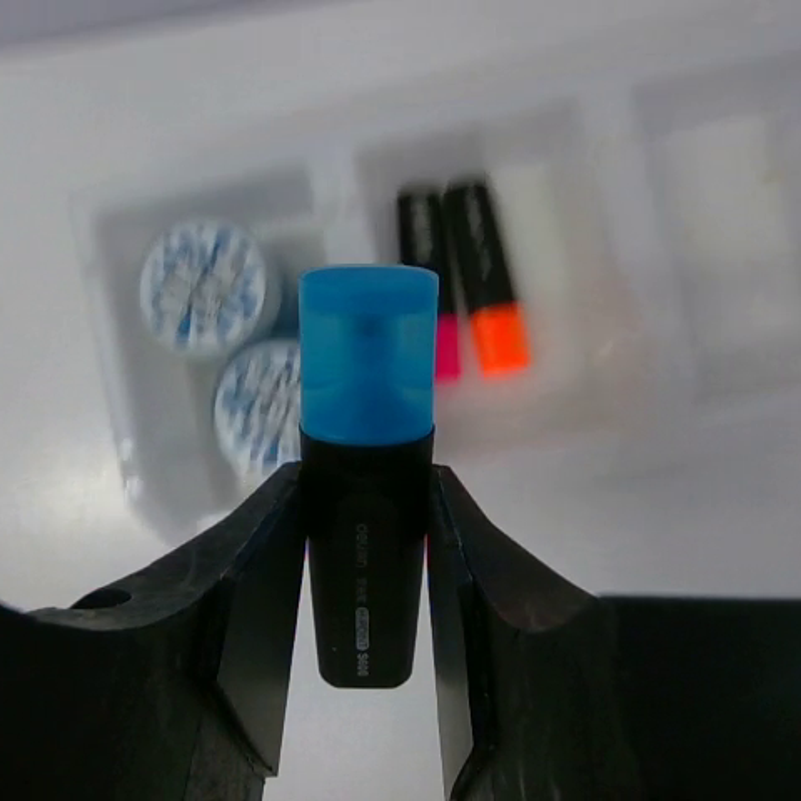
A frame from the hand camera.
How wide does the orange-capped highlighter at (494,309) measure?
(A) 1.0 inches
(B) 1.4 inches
A
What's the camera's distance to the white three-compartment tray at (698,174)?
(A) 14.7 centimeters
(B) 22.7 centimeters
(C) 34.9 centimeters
C
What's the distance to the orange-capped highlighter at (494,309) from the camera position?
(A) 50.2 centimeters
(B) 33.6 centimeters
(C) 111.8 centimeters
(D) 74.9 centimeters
B
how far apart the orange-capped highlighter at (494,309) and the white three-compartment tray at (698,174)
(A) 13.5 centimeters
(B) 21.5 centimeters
A
